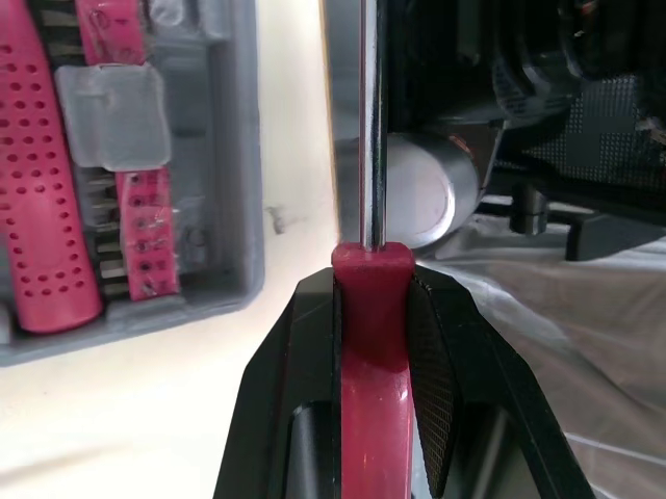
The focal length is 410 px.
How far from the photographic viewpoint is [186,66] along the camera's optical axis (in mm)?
138

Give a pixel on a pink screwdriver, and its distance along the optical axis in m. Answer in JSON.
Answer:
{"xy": [368, 417], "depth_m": 0.094}

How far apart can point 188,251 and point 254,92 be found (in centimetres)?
6.4

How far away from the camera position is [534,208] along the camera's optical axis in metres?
0.525

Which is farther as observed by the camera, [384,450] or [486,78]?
[486,78]

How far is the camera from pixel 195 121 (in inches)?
5.71

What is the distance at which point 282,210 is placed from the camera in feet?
0.607

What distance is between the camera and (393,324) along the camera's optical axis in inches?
3.47

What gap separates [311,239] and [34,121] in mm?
117

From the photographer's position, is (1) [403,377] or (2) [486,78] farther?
(2) [486,78]

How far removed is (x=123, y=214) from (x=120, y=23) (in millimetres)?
58

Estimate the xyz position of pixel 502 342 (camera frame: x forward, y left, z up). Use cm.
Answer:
(6.6, -2.7, -1.6)

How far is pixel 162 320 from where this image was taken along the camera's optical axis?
0.145m

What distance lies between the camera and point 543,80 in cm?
23.4

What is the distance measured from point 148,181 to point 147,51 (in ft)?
0.134

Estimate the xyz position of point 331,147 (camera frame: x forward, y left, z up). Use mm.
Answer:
(192, 1, 47)

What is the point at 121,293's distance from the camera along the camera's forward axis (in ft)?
0.469

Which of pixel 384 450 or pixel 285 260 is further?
pixel 285 260
